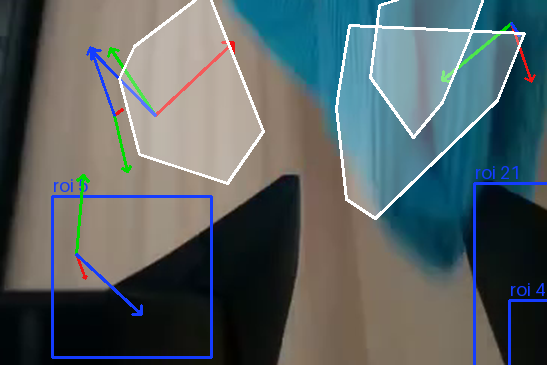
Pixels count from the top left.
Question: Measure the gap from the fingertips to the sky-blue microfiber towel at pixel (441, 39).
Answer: Approx. 3.8 centimeters.

